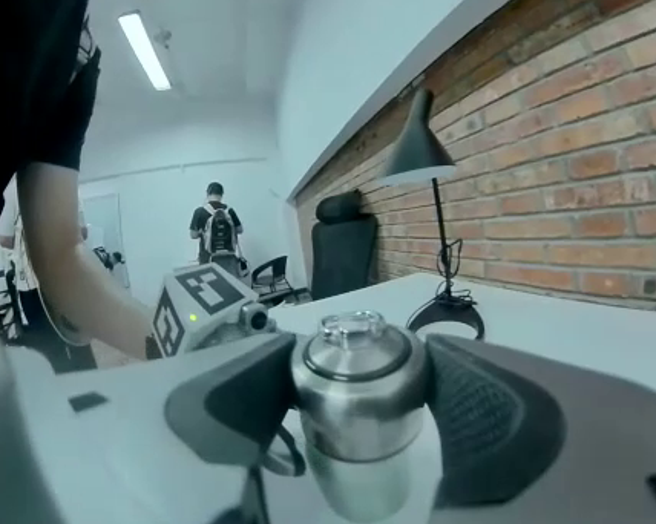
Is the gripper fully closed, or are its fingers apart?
Its fingers are apart, with a metal container between them.
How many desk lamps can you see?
There is one desk lamp.
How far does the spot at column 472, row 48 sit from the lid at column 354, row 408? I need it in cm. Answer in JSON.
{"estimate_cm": 77.6}
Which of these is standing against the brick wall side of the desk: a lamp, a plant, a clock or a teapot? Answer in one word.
Lamp
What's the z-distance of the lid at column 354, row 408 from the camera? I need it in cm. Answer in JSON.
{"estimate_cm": 7.9}
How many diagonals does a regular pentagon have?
A regular pentagon has five diagonals.
